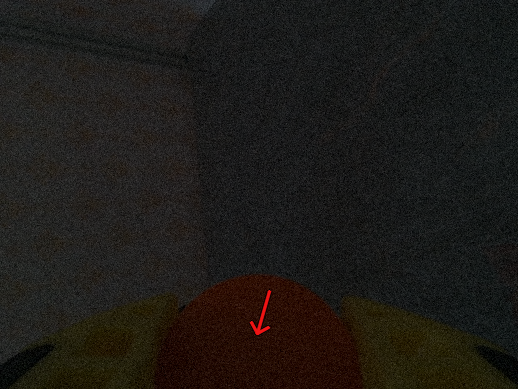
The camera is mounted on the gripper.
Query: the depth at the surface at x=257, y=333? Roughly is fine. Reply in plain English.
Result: 7 centimetres from the camera.
